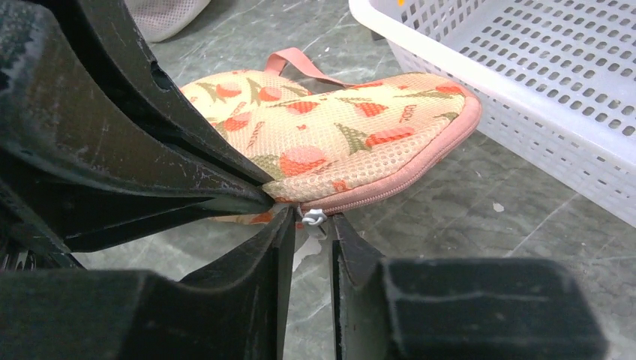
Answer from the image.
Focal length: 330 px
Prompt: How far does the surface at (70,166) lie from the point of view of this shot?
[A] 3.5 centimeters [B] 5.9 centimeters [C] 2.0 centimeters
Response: [B] 5.9 centimeters

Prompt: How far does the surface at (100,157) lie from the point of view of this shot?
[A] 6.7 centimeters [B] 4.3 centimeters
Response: [A] 6.7 centimeters

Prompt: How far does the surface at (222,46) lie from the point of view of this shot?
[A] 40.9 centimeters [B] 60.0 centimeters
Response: [A] 40.9 centimeters

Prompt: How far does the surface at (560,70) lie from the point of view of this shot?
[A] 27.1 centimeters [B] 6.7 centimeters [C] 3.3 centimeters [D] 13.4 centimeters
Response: [A] 27.1 centimeters

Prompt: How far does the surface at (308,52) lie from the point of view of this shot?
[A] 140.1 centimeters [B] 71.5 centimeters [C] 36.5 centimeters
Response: [C] 36.5 centimeters

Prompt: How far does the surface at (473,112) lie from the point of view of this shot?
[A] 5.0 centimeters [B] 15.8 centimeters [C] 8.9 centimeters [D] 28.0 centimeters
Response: [B] 15.8 centimeters

